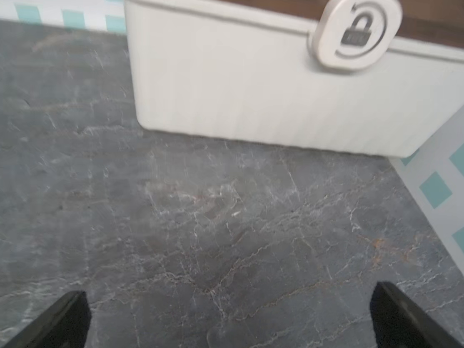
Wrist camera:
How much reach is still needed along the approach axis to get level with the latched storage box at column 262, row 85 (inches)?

About 6.8 inches.

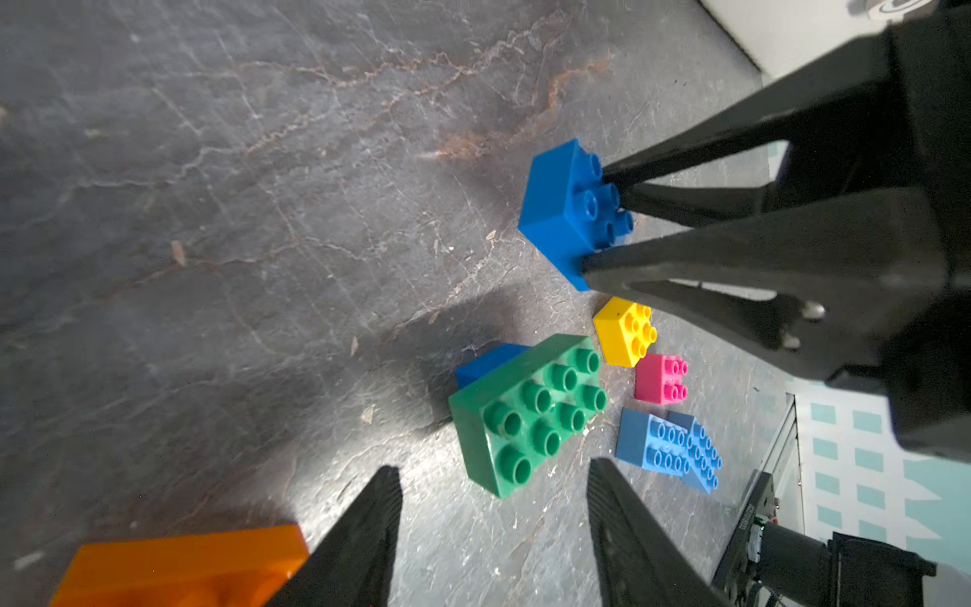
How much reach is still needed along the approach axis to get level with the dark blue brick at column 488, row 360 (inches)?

About 2.3 inches.

